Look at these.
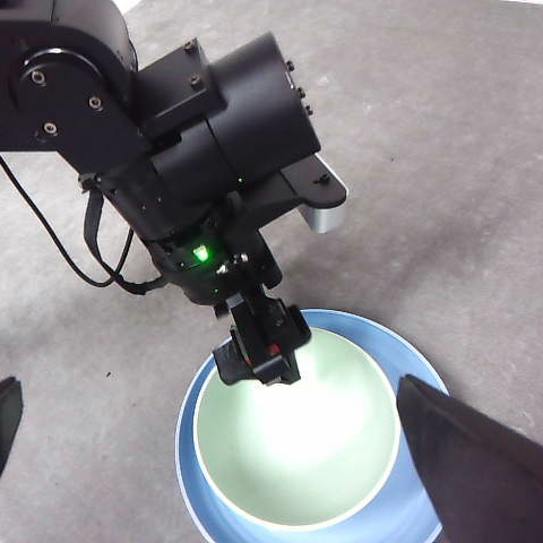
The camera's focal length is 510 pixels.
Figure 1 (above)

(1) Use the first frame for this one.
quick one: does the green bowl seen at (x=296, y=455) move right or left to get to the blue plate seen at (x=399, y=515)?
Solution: Right
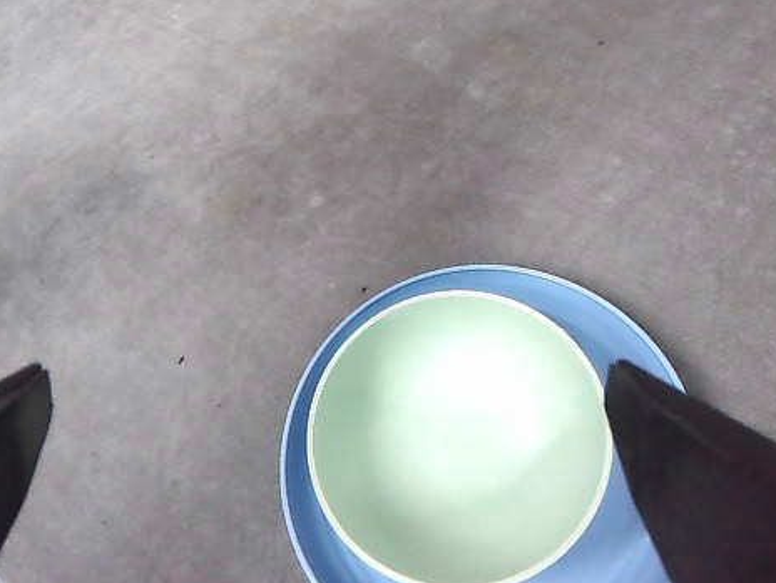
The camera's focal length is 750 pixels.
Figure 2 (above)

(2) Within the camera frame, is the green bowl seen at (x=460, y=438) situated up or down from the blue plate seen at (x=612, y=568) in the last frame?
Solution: Up
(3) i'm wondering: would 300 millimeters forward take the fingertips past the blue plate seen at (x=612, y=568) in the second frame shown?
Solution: Yes
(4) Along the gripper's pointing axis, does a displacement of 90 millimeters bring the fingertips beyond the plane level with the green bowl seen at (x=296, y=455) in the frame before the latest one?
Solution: No
